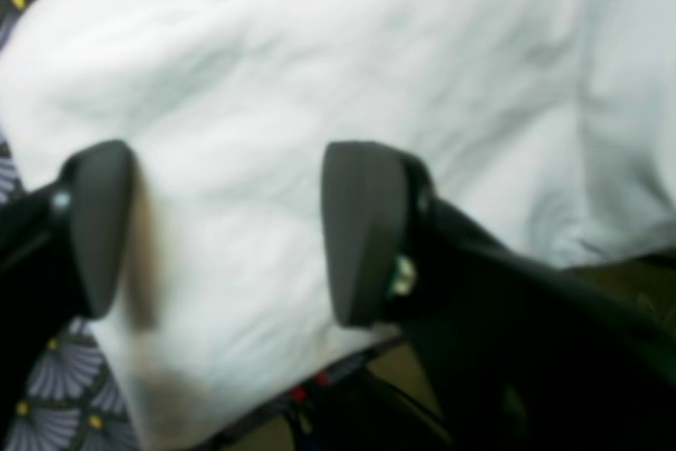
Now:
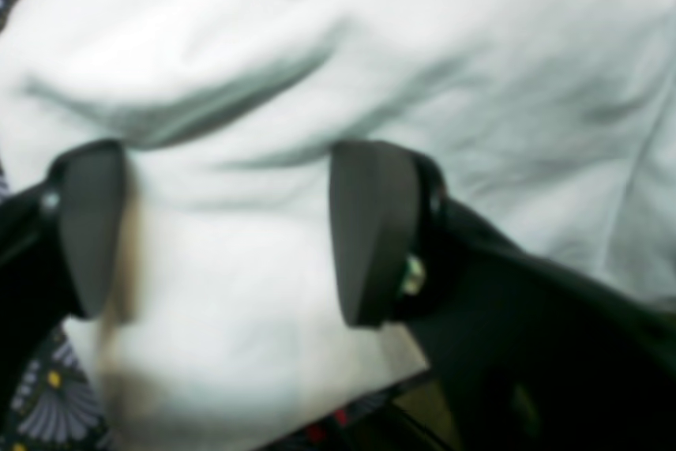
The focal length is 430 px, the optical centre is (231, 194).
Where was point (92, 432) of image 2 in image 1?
[87, 391]
